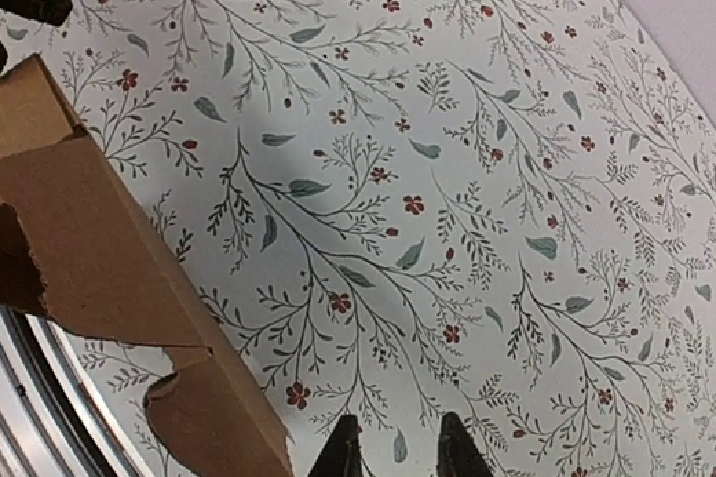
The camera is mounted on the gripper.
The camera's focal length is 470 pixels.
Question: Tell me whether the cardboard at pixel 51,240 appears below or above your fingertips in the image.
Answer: above

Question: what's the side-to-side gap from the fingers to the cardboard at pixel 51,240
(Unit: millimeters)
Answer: 92mm left

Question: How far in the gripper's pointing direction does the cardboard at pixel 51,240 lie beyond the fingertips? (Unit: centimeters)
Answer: 2.6cm

